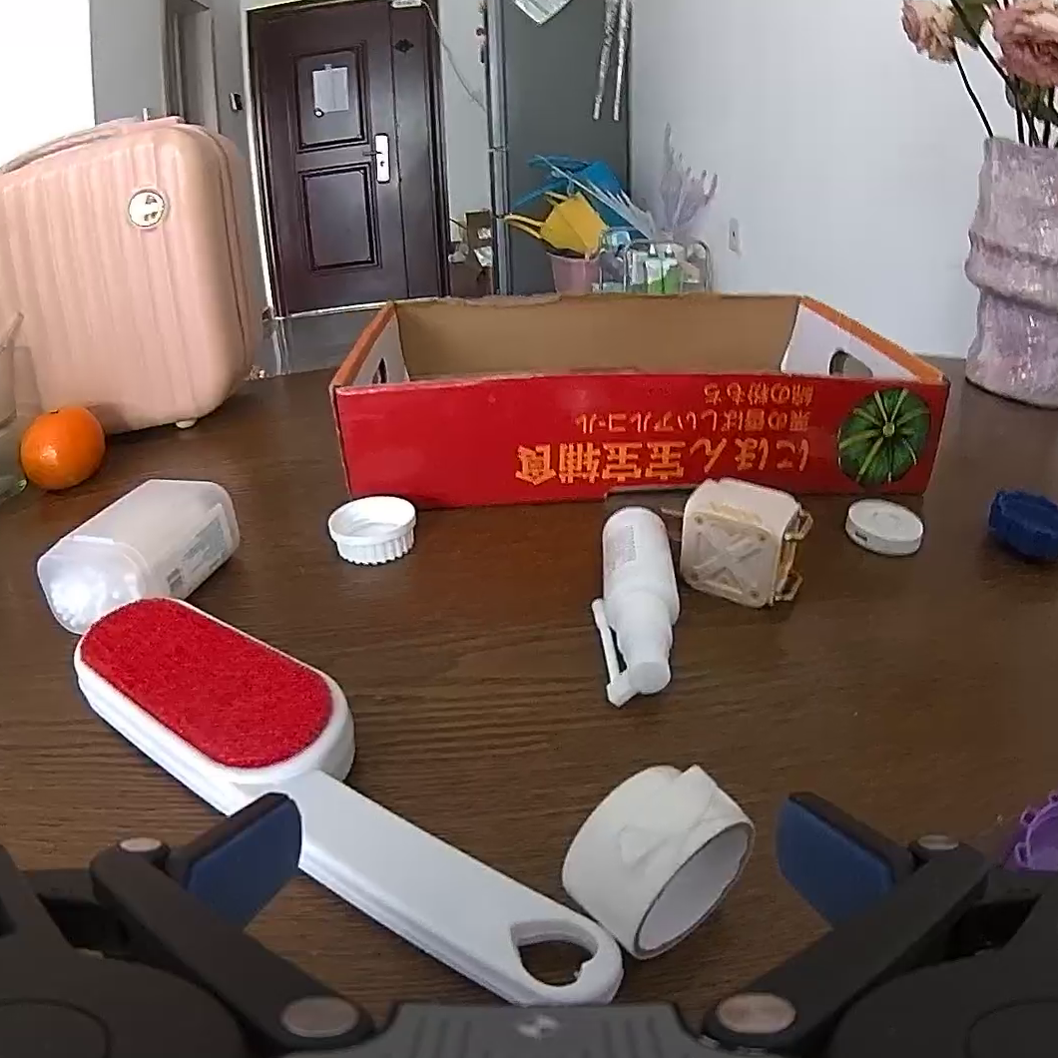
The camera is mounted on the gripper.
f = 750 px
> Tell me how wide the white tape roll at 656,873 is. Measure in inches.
1.7 in.
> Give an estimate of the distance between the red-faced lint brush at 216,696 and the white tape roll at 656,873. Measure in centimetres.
14.8 cm.
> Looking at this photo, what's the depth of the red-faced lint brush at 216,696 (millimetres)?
221 mm.
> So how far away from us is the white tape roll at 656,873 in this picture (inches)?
6.1 in.
